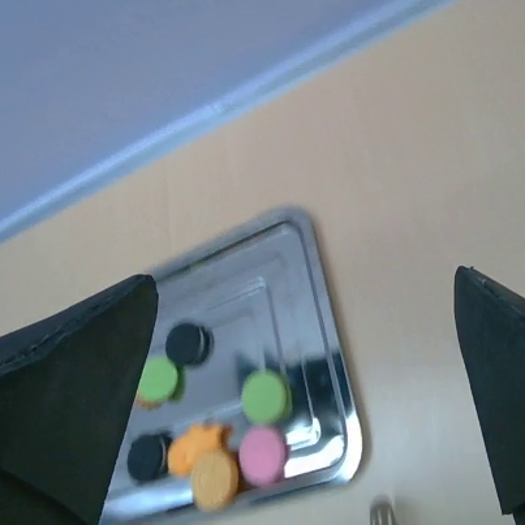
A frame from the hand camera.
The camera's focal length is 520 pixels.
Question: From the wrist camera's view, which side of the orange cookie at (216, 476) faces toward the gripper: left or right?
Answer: Right.

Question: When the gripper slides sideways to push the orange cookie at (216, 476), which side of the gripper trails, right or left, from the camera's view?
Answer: Right.

